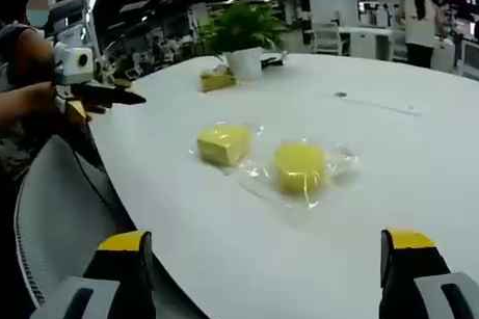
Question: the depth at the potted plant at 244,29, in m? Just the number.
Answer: 0.764

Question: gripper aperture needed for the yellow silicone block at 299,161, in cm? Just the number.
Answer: 7.2

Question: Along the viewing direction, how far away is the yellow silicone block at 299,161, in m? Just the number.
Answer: 0.313

